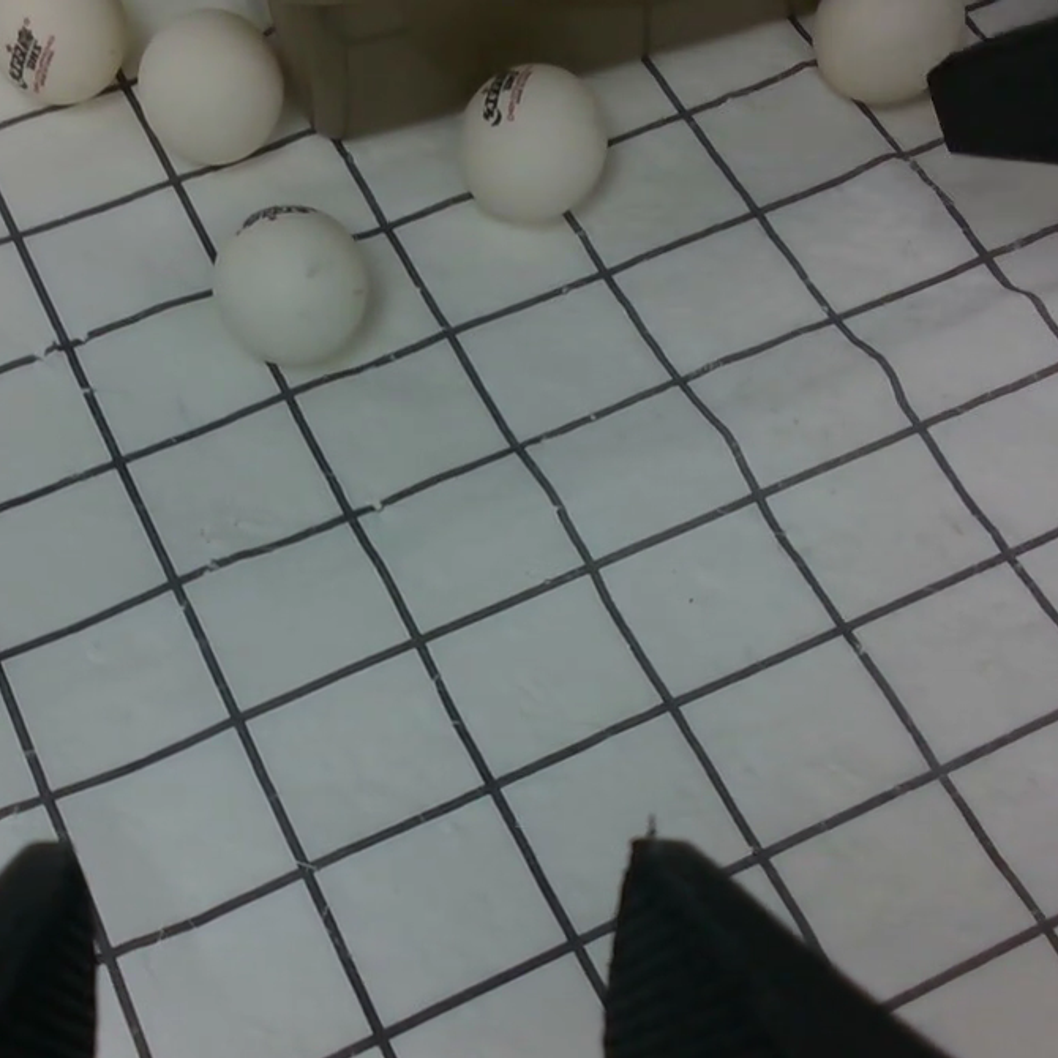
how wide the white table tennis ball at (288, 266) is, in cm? Maybe 3.9 centimeters.
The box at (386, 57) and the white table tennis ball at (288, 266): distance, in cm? Somewhere around 6.8 centimeters.
